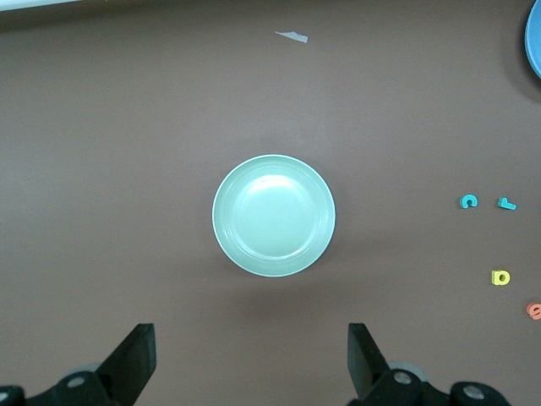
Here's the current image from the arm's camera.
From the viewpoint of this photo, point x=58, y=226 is fifty-seven centimetres away.
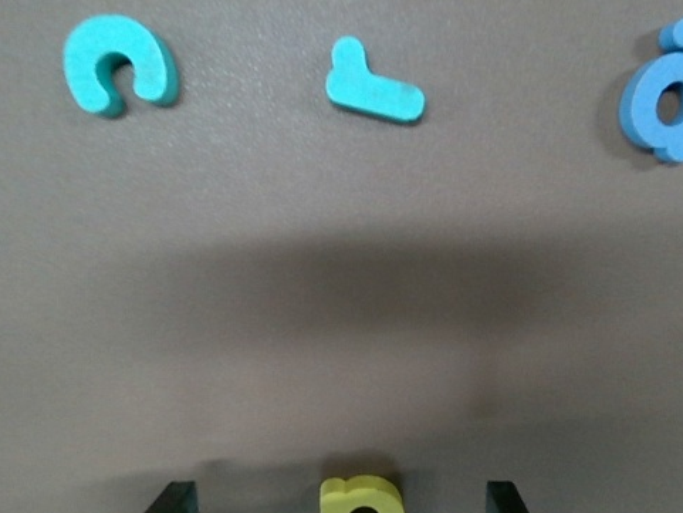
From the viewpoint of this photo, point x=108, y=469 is sixteen centimetres away.
